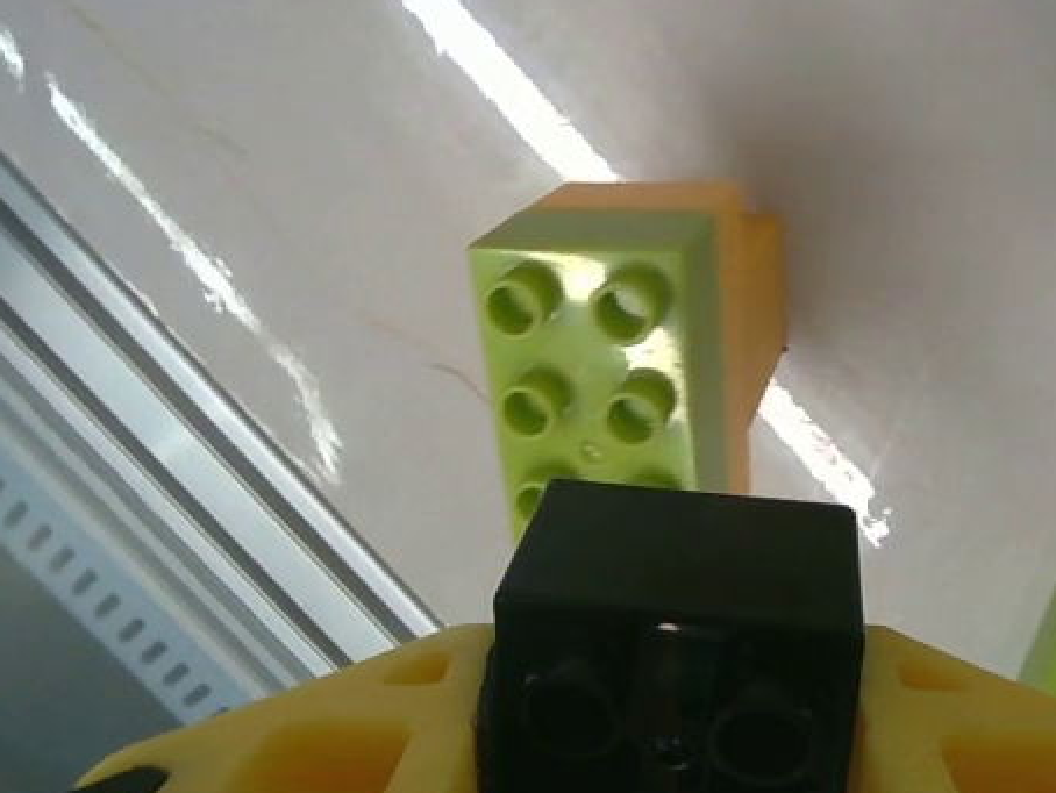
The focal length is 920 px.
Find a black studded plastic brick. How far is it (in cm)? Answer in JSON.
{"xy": [675, 682], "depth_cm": 7.9}
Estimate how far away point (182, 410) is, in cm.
27.0
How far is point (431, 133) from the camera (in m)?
0.21
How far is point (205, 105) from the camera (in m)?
0.23
